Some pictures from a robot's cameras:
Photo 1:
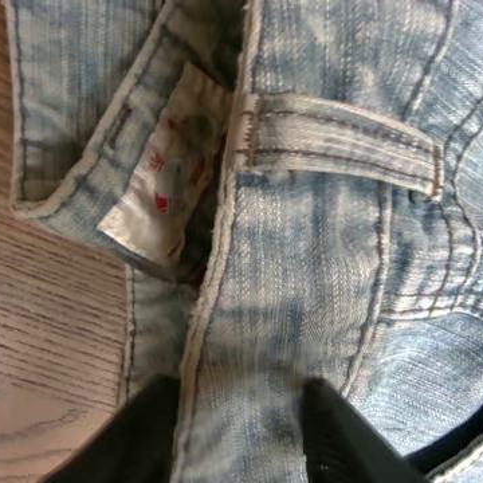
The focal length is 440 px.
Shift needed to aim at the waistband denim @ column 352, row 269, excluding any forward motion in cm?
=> right: 2.7cm, then up: 2.0cm
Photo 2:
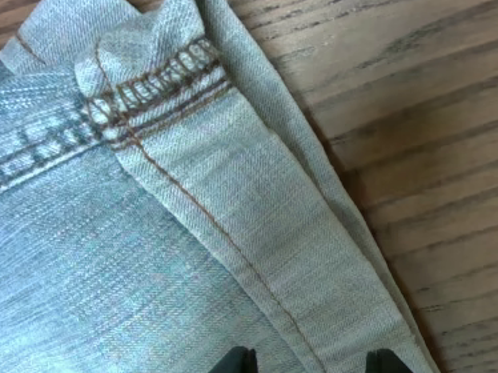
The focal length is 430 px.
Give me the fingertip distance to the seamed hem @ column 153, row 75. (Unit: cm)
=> ~8.9cm
